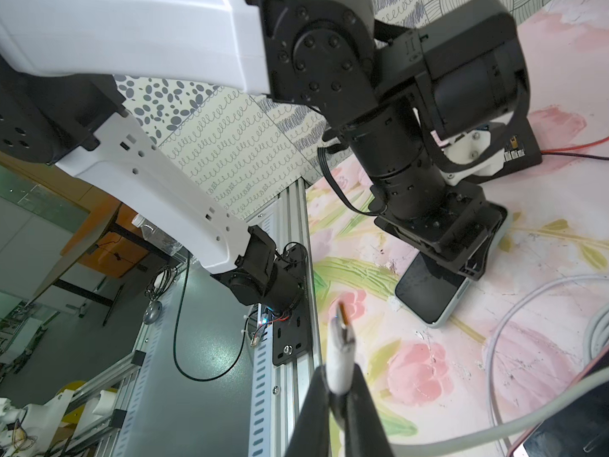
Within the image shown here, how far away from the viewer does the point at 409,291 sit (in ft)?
1.126

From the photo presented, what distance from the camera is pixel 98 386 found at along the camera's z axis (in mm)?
777

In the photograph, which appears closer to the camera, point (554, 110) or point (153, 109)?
point (554, 110)

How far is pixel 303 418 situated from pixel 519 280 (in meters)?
0.303

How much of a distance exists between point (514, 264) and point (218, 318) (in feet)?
1.773

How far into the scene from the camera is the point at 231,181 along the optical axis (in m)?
0.712

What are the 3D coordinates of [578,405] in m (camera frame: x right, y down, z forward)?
(0.202, 0.122, 0.192)

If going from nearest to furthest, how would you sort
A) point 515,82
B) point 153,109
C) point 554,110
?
point 515,82
point 554,110
point 153,109

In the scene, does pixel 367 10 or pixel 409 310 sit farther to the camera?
pixel 409 310

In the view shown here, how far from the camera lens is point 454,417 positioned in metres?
0.260

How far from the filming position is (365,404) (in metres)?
0.075

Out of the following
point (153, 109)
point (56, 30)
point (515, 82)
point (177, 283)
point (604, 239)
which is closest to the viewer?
point (515, 82)

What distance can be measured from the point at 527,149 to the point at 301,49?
1.053 ft

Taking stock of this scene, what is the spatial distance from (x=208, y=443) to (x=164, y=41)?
1.631ft

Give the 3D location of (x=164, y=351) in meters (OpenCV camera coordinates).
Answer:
(-0.316, 0.263, 0.698)

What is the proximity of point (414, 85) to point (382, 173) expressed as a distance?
0.063 metres

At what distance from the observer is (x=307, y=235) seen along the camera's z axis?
57.2 cm

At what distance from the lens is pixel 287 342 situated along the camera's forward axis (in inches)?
17.45

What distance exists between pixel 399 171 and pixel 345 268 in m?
0.257

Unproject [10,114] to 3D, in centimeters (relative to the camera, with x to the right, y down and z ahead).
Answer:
(-20.6, -7.6, 22.2)

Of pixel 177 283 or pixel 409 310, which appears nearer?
pixel 409 310

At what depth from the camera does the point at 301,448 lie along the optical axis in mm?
64

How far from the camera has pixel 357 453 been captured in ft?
0.202
